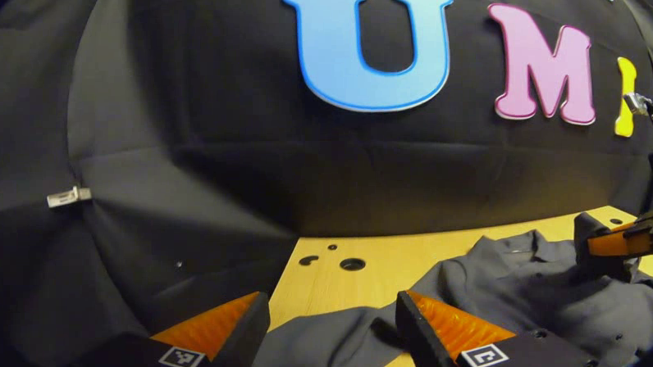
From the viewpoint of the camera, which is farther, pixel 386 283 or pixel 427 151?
pixel 427 151

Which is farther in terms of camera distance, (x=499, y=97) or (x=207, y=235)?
(x=207, y=235)

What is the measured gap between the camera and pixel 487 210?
55.7cm

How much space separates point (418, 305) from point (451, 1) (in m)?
0.58

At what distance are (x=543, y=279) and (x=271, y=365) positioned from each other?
18.52 inches

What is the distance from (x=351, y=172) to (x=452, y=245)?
0.30m

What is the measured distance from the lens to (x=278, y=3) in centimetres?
37.5

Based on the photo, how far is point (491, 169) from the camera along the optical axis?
502 mm

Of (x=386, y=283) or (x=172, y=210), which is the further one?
(x=172, y=210)

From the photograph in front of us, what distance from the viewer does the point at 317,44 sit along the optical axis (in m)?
0.41

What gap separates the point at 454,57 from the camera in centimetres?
40.8

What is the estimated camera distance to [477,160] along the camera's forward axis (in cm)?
49.4

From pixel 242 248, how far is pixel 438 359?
0.58 metres

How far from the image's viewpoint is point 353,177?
1.757 feet

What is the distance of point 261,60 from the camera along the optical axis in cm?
42.6

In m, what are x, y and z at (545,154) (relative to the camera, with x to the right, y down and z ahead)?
(0.528, -0.078, 0.469)

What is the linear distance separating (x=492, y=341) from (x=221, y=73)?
1.807ft

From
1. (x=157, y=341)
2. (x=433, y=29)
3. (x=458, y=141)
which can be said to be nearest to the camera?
(x=157, y=341)

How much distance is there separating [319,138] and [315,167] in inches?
2.80

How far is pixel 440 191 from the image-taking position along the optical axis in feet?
1.77

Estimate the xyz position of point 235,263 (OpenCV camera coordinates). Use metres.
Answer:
(-0.219, 0.220, 0.582)

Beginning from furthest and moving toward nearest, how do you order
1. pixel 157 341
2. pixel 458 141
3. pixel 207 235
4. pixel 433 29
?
pixel 207 235 > pixel 458 141 > pixel 433 29 > pixel 157 341

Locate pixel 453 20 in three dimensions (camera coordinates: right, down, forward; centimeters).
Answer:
(24.9, -36.5, 37.7)
